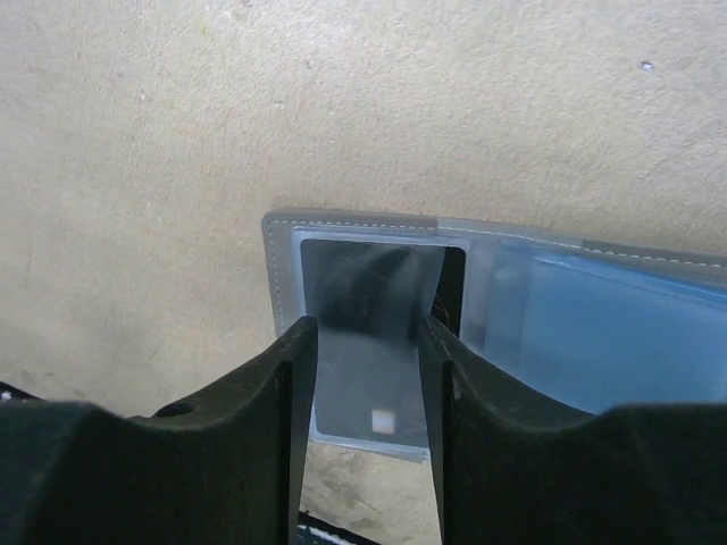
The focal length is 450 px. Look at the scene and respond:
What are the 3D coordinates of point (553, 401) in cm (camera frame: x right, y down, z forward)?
(3.3, 2.2, 7.9)

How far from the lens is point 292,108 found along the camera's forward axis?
5.44 inches

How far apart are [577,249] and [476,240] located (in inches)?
1.15

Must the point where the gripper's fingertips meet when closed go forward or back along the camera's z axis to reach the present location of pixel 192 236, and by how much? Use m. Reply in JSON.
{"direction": "forward", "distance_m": 0.022}

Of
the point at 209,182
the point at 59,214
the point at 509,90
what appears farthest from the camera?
the point at 59,214

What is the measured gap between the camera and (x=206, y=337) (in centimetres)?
19.3

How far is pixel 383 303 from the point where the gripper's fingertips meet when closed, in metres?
0.010

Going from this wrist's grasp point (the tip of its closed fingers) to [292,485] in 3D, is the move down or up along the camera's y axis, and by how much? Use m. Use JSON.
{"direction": "down", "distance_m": 0.031}

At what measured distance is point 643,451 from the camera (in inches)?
1.27

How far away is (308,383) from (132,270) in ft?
0.366

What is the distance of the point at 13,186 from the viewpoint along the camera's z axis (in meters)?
0.188

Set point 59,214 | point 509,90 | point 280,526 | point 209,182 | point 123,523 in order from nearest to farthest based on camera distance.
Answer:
point 123,523
point 280,526
point 509,90
point 209,182
point 59,214

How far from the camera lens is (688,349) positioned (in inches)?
5.08

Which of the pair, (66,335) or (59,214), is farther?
(66,335)

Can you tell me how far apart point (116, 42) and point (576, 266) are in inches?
6.42

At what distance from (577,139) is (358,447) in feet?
0.478

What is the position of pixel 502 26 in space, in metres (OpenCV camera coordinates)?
(0.034, -0.065, 0.113)

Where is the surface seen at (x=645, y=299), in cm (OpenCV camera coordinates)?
(7.9, 0.6, 12.7)

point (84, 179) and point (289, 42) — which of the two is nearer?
point (289, 42)

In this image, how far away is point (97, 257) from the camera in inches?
7.54

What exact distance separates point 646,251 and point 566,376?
4.6cm

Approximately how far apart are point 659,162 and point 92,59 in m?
0.180

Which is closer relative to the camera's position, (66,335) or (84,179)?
(84,179)

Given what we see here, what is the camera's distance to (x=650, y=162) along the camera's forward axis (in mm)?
116

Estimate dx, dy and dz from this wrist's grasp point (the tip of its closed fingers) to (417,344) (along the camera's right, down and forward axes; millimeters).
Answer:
(17, 7, 7)

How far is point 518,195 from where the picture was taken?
0.130 meters

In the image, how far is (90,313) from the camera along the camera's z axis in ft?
0.687
